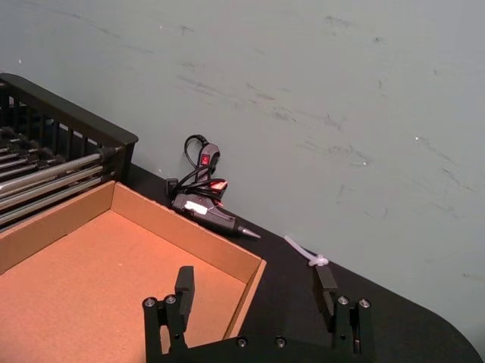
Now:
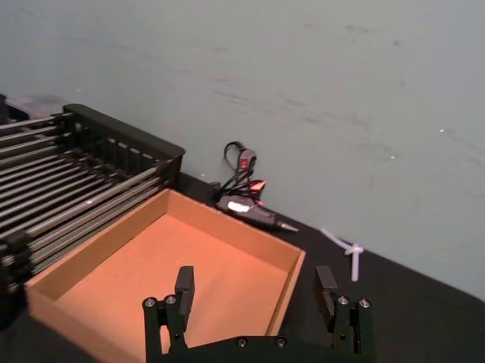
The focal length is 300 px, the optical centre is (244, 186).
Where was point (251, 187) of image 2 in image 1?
[212, 187]
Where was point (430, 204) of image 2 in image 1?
[399, 216]
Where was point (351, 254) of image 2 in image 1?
[315, 265]
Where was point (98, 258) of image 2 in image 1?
[11, 259]
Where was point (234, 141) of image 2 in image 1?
[196, 134]
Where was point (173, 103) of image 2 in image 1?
[131, 86]
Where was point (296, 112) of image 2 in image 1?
[266, 107]
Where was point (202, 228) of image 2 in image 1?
[152, 228]
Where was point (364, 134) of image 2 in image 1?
[336, 137]
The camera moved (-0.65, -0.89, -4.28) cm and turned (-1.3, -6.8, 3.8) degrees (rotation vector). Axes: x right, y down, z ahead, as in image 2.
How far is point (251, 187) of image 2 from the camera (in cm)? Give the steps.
Same point in image 1: (212, 187)
Lens distortion: small
Corrected for the turn = (212, 187) rotated by (1.3, 6.8, -3.8) degrees = (248, 181)
Parallax in y = 181 - 187 = -6 px, too small to triangulate
Depth ≈ 44.3 cm
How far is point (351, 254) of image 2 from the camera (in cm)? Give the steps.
Same point in image 1: (315, 265)
Lens distortion: small
Corrected for the turn = (315, 265) rotated by (1.3, 6.8, -3.8) degrees = (358, 254)
Parallax in x = 358 - 351 = 7 px, too small to triangulate
Depth ≈ 43.8 cm
